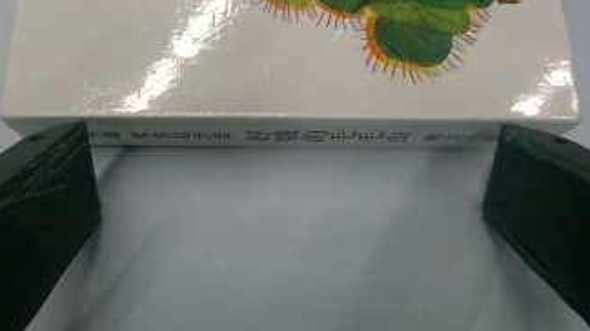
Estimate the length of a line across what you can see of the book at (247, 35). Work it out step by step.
Physical size ≈ 12.8 cm
Edges: (13, 35), (567, 35)
Size in pixels = 567 - 13 = 554 px
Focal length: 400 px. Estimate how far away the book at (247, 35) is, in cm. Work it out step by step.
Distance = focal length × physical size / size in pixels = 400 × 12.8 / 554 = 9.2 cm
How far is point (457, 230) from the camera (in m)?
0.10
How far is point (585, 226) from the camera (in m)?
0.06
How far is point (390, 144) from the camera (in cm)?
10.9
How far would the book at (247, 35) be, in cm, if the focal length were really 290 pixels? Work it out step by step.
Distance = focal length × physical size / size in pixels = 290 × 12.8 / 554 = 6.7 cm
